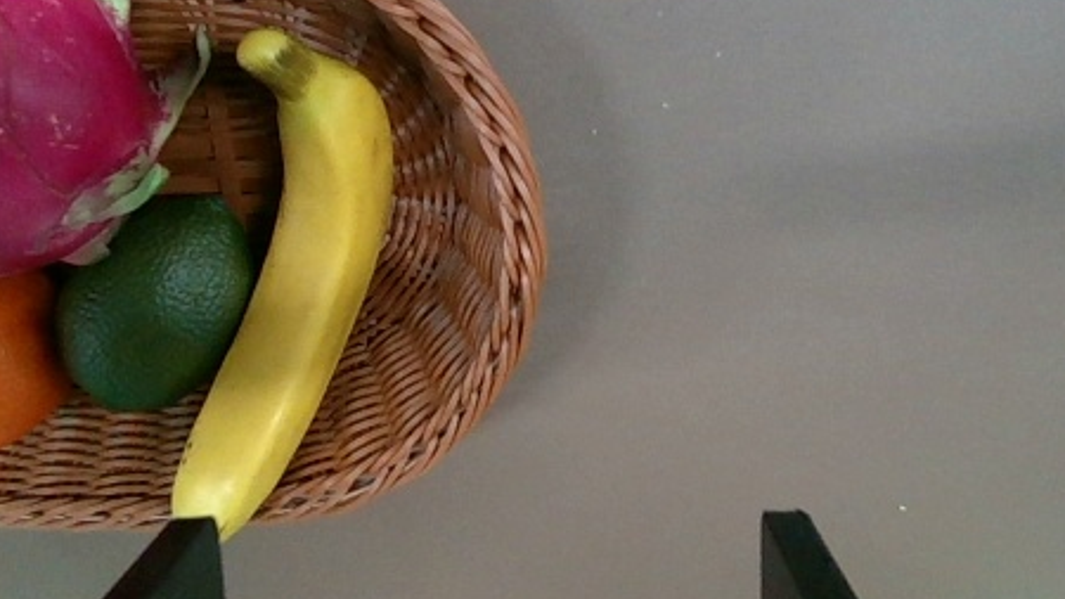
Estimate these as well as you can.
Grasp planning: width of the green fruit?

0.06 m

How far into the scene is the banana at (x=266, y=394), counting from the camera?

0.33 m

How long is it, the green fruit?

0.08 m

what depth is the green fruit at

0.33 m

